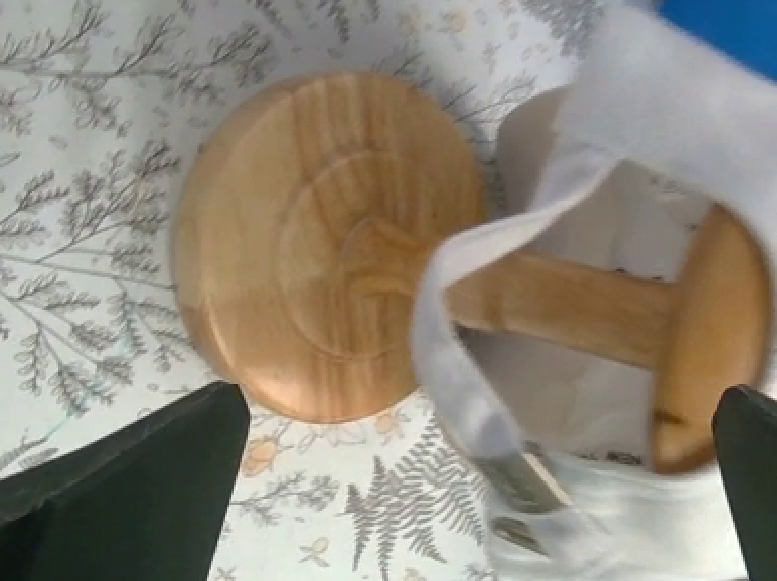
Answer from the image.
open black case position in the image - open black case not found
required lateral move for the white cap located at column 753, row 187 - right
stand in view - true
